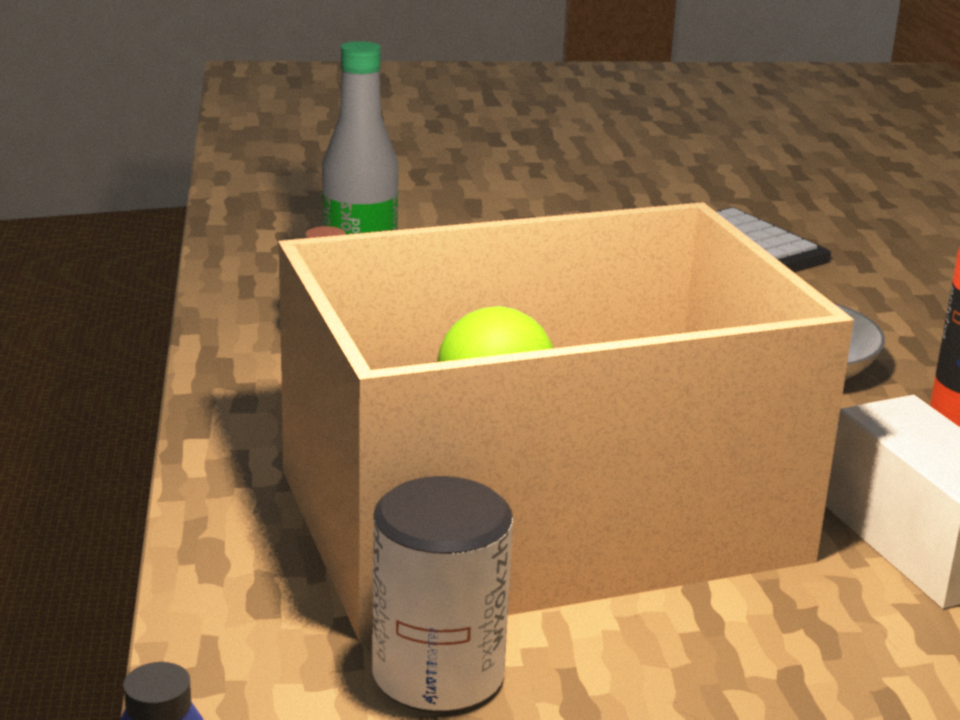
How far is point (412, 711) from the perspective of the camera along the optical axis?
0.860m

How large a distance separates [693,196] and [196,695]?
89.7 cm

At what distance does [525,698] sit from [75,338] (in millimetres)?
2491

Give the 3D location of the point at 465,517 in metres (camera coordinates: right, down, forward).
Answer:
(-0.008, 0.083, 0.833)

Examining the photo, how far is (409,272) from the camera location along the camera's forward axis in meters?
1.040

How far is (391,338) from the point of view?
41.62 inches

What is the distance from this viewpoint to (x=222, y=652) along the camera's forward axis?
90.1 centimetres

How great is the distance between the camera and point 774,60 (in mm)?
4219

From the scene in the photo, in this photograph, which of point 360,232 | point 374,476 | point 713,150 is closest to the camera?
point 374,476

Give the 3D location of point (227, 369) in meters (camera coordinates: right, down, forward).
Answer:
(-0.194, 0.007, 1.220)

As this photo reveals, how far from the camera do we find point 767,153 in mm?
1735

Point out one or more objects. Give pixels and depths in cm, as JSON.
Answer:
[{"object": "can", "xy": [440, 592], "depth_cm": 82.1}]

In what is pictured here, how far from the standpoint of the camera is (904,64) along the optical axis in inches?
82.10

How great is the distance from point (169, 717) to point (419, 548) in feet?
0.519

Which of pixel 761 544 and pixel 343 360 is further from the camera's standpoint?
pixel 761 544

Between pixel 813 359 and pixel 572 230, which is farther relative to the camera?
pixel 572 230

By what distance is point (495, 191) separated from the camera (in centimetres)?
159.6

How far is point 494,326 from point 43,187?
3.049m
